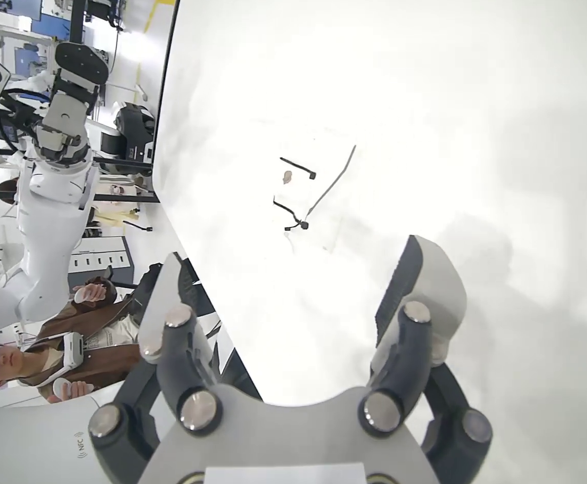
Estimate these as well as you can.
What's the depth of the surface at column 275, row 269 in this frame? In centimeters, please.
I'd estimate 26.4cm.
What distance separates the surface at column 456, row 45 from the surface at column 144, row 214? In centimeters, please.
It's about 281.8cm.
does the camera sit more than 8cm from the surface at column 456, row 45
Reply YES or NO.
YES
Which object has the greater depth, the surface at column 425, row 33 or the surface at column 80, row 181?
That would be the surface at column 80, row 181.
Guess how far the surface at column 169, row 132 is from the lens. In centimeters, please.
46.1cm, roughly.
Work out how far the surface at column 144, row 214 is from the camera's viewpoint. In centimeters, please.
245.3cm, roughly.
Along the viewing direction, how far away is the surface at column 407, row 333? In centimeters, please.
Roughly 7.4cm.
